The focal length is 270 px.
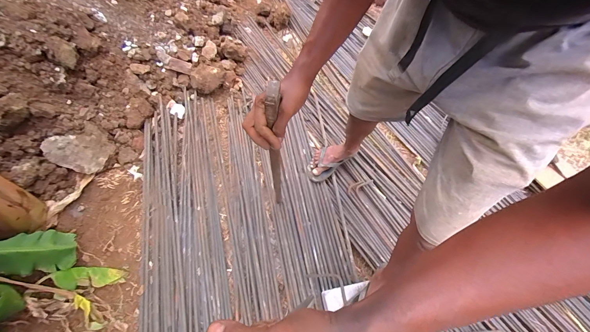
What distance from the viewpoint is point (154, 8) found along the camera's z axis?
157.3 centimetres

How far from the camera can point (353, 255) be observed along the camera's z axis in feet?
3.71

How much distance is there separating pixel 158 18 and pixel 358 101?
140.1cm

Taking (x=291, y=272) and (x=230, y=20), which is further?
(x=230, y=20)

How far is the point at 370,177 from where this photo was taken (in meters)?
1.31

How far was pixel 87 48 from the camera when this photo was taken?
4.211ft

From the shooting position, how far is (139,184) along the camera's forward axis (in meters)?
1.25

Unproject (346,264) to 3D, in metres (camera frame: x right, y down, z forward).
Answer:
(0.213, 0.407, 1.120)

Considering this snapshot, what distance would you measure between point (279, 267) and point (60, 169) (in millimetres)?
1049

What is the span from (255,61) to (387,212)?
3.816 ft

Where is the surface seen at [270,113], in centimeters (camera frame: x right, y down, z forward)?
(-4.1, -8.7, 45.2)

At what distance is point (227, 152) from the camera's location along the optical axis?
1378 millimetres

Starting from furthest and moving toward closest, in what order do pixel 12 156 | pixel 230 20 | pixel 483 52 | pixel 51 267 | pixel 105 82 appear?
1. pixel 230 20
2. pixel 105 82
3. pixel 12 156
4. pixel 51 267
5. pixel 483 52

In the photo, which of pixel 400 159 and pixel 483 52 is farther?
pixel 400 159

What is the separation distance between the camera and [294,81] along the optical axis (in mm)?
452

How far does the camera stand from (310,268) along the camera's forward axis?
1100 mm

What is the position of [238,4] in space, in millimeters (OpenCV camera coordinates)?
(-386, -1105, 1848)

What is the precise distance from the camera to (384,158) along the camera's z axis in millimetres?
1410

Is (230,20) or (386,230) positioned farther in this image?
(230,20)

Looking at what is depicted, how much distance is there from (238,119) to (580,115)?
4.320 feet

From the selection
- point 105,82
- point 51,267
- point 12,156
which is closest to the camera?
point 51,267

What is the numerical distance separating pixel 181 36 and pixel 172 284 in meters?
1.29

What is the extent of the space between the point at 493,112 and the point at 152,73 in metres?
1.53
